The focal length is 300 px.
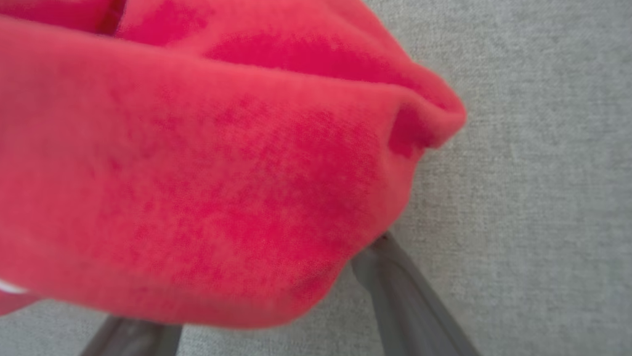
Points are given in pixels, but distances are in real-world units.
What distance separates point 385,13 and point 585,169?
7.7cm

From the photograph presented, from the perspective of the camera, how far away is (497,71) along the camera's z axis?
0.313 feet

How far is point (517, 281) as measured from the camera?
8.5 cm

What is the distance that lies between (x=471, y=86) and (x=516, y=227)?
0.044m

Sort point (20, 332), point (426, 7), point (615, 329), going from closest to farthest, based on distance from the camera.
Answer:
point (615, 329), point (426, 7), point (20, 332)

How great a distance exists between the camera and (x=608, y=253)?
83mm

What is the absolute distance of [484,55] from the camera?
97 mm

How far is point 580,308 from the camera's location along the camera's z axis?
3.20 inches

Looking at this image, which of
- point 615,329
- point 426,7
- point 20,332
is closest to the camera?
point 615,329

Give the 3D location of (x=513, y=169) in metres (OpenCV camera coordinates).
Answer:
(0.056, -0.003, 0.091)

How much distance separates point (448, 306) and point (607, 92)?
7.6cm

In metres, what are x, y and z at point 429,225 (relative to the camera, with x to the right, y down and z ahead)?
(0.032, 0.014, 0.091)

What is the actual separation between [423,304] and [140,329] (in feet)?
0.195

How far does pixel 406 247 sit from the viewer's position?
0.091 meters

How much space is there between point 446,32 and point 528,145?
4.3 cm

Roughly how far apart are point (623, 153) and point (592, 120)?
0.038ft

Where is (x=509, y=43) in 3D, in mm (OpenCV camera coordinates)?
(60, -42, 96)

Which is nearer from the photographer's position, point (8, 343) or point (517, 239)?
point (517, 239)

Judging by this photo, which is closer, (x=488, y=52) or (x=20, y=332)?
(x=488, y=52)

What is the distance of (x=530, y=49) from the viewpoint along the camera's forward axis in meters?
0.095

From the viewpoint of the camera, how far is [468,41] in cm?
9.9

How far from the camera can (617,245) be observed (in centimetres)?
8.3
